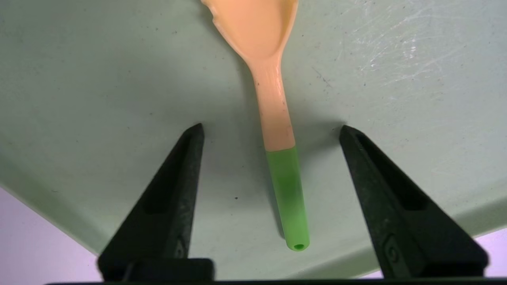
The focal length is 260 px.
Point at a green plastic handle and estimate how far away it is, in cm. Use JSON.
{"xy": [282, 158], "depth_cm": 11.7}
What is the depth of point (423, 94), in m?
0.117
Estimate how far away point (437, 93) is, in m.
0.117
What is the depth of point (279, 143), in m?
0.113
